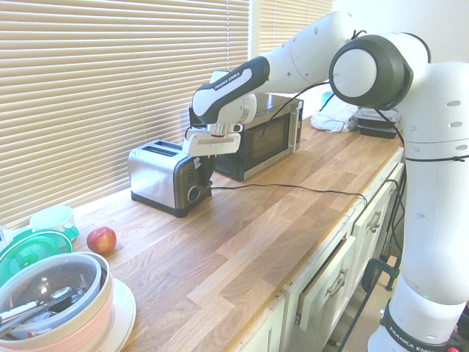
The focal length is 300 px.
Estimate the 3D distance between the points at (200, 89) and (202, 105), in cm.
4.4
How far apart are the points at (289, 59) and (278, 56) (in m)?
0.028
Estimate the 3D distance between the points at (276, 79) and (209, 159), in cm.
40.2
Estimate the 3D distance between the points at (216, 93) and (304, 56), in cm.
22.4
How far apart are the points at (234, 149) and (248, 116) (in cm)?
20.4
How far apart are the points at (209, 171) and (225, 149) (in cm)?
8.9
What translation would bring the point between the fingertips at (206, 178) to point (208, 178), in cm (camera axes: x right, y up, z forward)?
0.8, 0.0, -1.0
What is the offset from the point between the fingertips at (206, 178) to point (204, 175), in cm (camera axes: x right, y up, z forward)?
-0.7, 1.0, -0.8
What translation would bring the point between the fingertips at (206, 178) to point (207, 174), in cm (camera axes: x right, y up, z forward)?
0.5, 1.4, -2.3
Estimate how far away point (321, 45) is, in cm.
52.6
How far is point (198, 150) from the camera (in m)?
0.889
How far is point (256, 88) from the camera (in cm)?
62.9
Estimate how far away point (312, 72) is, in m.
0.566
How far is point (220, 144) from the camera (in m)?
0.935
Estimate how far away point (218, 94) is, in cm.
68.9
